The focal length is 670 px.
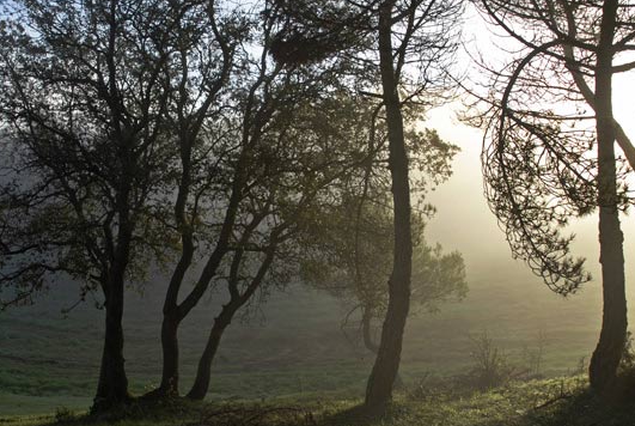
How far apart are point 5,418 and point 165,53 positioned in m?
15.8

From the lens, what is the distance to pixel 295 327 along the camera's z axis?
232 ft

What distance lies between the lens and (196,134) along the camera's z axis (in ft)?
67.4

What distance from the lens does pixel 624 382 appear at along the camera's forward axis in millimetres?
14702

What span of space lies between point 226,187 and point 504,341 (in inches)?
1764

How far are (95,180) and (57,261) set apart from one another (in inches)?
143

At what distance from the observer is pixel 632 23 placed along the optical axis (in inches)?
569

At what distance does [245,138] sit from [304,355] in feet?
141

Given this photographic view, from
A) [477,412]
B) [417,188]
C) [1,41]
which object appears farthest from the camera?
[417,188]

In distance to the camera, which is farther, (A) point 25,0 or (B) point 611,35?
(A) point 25,0

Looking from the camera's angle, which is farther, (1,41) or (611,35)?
(1,41)

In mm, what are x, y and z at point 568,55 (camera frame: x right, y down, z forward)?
(6150, -3863, 17364)

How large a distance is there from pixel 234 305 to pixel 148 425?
7147 mm

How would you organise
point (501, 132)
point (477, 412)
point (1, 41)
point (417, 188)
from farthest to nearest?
point (417, 188) > point (1, 41) > point (477, 412) > point (501, 132)

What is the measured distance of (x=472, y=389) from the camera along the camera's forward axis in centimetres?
2199

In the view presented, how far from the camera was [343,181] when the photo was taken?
19954 mm

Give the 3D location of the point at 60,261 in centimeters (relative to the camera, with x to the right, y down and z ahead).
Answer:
(-810, 152, 2058)

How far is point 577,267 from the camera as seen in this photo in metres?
12.1

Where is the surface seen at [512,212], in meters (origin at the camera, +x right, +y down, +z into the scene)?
(3.44, 0.00, 12.32)

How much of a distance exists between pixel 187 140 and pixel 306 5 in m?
6.67

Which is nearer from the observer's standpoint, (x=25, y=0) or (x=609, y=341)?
(x=609, y=341)

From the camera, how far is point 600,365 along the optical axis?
15220 mm

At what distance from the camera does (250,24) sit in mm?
19999
